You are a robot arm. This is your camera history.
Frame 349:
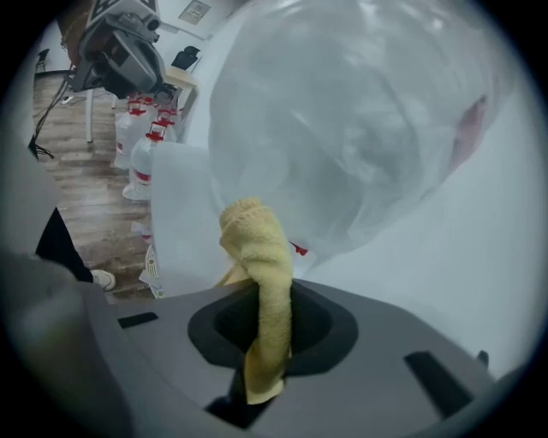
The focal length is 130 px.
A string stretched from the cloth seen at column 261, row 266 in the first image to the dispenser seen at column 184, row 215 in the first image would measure 0.094 m.
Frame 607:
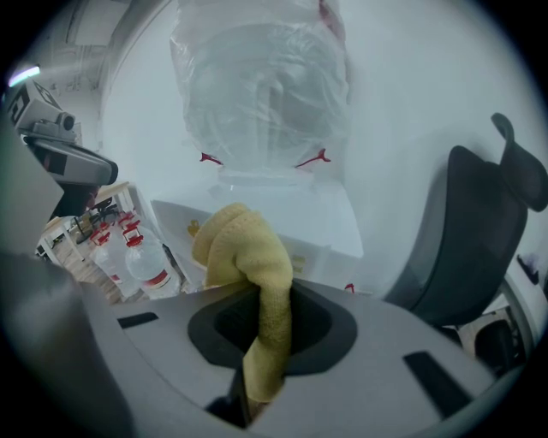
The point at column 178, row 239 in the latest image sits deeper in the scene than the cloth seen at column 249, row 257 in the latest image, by 0.065 m.
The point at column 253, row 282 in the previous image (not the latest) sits 0.091 m from the camera.
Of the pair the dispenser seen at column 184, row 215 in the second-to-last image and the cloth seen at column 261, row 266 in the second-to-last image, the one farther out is the dispenser.
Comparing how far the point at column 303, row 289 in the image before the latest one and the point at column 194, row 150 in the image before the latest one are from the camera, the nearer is the point at column 303, row 289 in the image before the latest one.
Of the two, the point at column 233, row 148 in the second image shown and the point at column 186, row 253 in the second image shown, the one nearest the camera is the point at column 233, row 148 in the second image shown.
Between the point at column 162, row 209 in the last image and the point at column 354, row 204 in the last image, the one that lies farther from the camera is the point at column 354, row 204 in the last image.
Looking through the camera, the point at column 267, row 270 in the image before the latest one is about 0.090 m away.
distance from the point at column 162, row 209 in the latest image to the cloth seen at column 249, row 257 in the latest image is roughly 0.147 m
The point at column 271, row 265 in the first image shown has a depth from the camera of 0.091 m.
